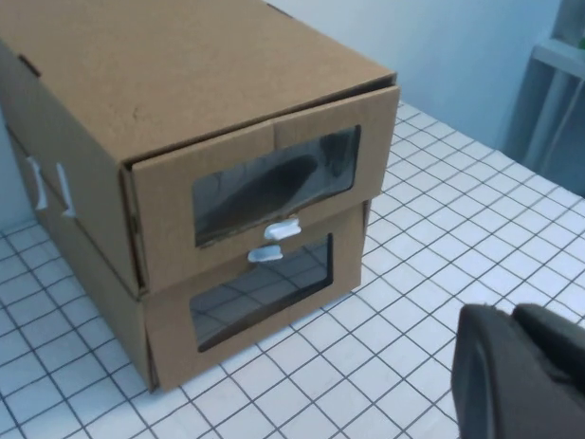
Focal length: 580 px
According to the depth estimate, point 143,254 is 44 cm from the camera.
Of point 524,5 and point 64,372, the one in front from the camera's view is point 64,372.
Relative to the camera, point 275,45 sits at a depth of 52 cm.
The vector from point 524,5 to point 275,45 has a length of 84 cm.
